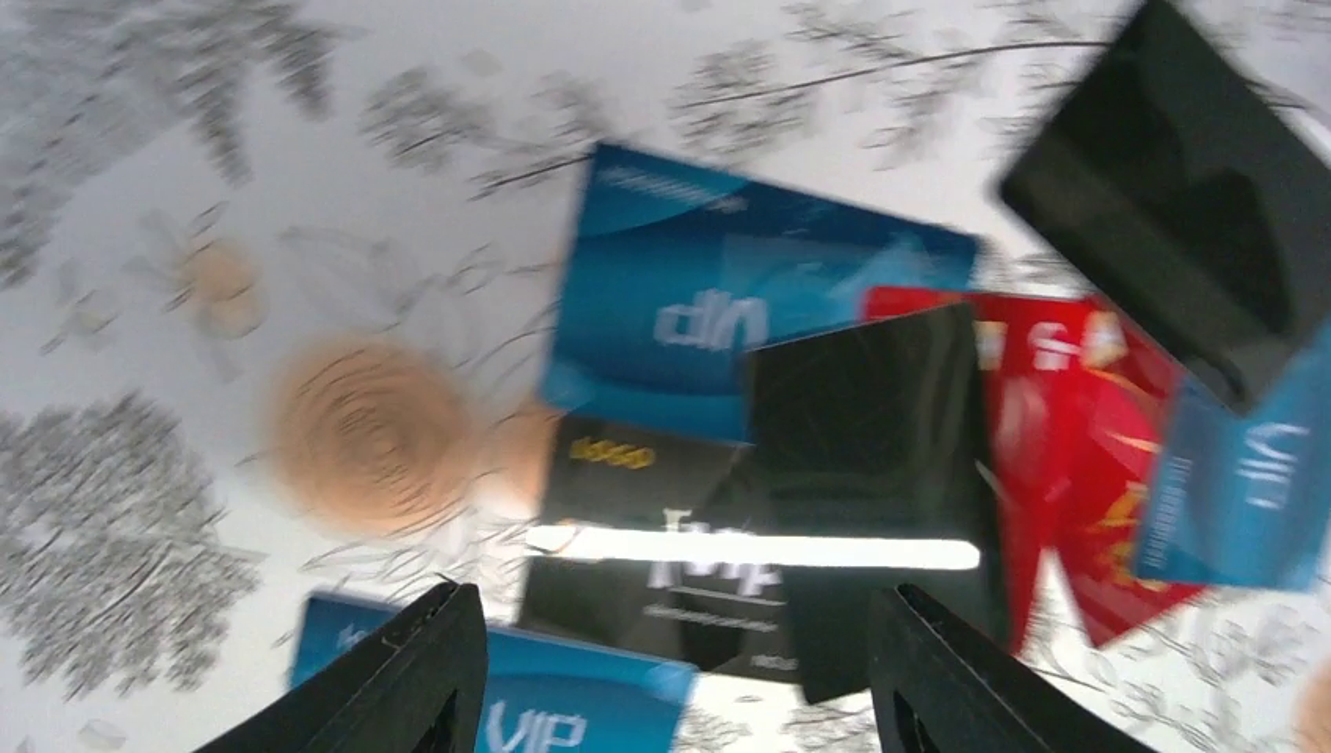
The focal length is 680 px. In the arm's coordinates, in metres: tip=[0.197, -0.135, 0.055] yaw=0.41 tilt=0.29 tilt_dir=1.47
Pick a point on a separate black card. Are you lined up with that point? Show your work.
Separate black card: at (639, 479)
Going straight down, the gripper lands at: (646, 494)
Gap right in the picture ~ -0.002 m
Gap up in the picture ~ 0.004 m
Picture right, in the arm's axes = (cos(yaw), sin(yaw)) = (cos(0.41), sin(0.41)) = (0.917, 0.399)
Picture up, in the arm's axes = (-sin(yaw), cos(yaw)) = (-0.399, 0.917)
Move = gap right * picture right + gap up * picture up = -0.002 * (0.917, 0.399) + 0.004 * (-0.399, 0.917) = (-0.003, 0.003) m
New position = tip + move = (0.197, -0.135) + (-0.003, 0.003) = (0.194, -0.132) m
Length of the move = sqrt((-0.003)**2 + 0.003**2) = 0.004 m
Lined up (within 0.02 m)? 0.004 < 0.02, so yes
